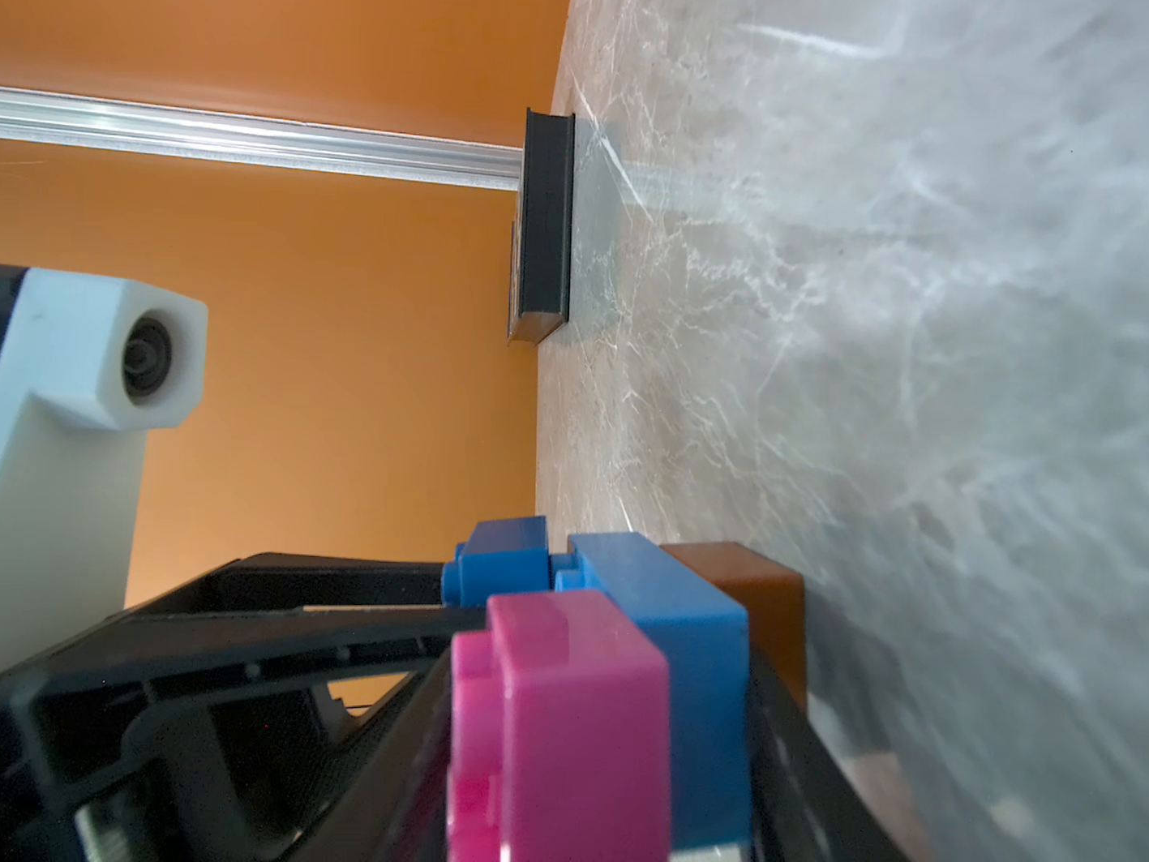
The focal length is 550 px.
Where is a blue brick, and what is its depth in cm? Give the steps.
Pixel: (499, 563)
Edges: (443, 568), (549, 557)
Size in the image = sqrt((549 - 443)^2 + (568 - 557)^2) = 107 px
Physical size: about 2.6 cm
Depth = focal length * physical size / size in the image = 550 * 2.6 / 107 = 13.4 cm
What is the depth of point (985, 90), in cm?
6.9
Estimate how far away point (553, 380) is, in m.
0.525
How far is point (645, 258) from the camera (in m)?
0.223
